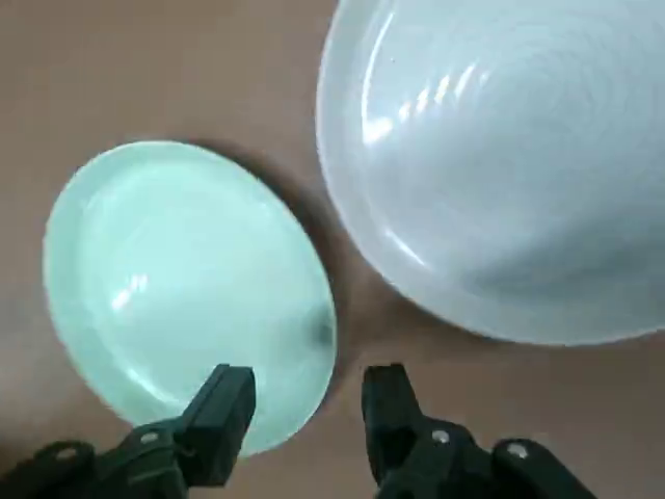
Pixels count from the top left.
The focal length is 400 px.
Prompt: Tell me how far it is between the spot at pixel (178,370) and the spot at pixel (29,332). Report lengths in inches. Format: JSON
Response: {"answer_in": 4.9}

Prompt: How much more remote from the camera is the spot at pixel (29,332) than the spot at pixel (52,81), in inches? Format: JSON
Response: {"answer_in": 2.4}

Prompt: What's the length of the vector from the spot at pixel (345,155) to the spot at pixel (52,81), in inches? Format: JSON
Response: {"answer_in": 7.1}

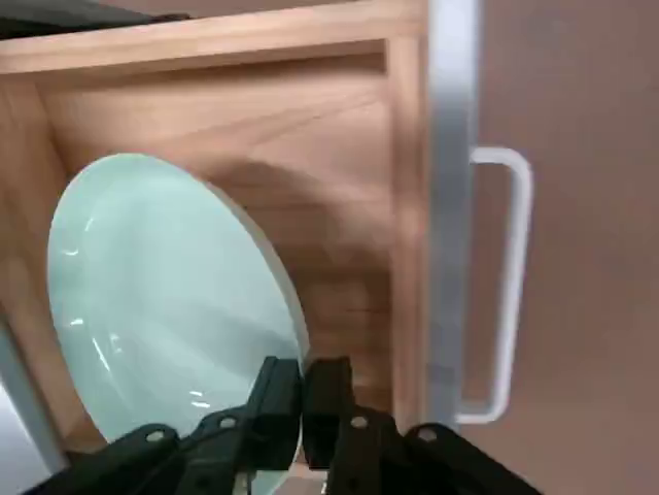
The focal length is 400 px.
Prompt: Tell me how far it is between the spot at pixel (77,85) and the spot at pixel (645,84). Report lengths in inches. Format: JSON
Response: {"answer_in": 19.3}

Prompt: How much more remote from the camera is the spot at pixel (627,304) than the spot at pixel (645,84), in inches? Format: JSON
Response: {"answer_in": 3.4}

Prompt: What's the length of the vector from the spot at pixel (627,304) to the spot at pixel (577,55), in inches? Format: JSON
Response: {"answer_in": 11.1}

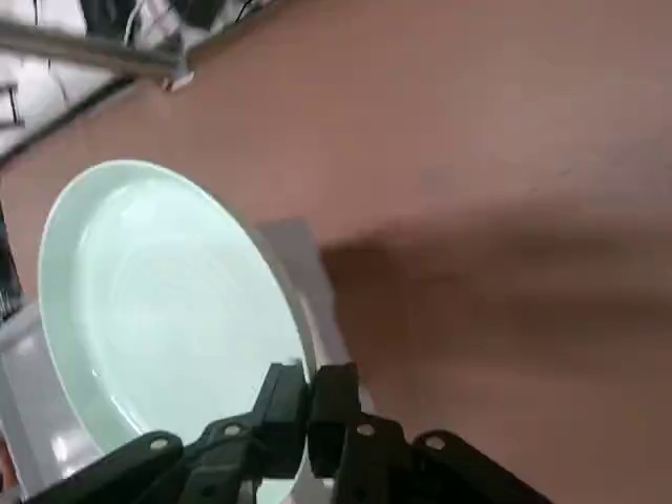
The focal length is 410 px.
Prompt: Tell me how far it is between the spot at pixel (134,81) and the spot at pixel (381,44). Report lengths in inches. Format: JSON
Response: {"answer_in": 23.6}

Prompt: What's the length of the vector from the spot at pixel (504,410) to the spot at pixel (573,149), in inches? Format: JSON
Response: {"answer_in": 13.1}

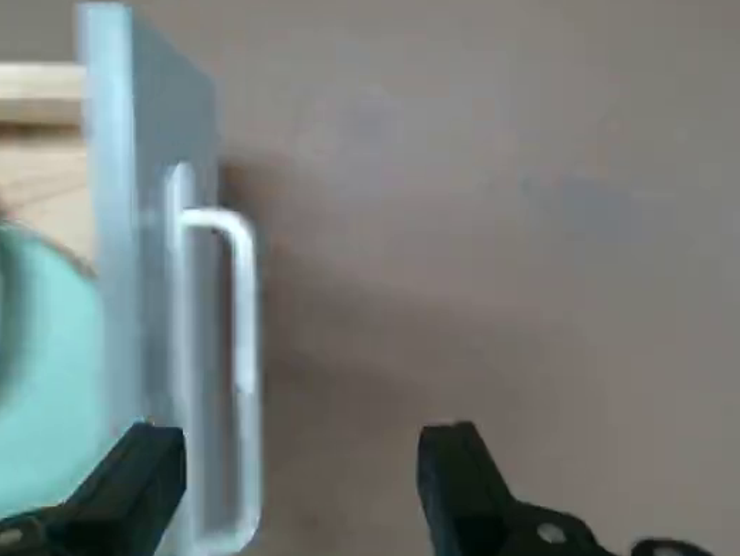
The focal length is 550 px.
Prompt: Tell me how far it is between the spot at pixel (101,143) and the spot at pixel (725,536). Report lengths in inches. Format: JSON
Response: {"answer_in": 25.7}

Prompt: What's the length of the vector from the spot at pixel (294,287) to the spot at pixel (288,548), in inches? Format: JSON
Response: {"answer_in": 10.3}

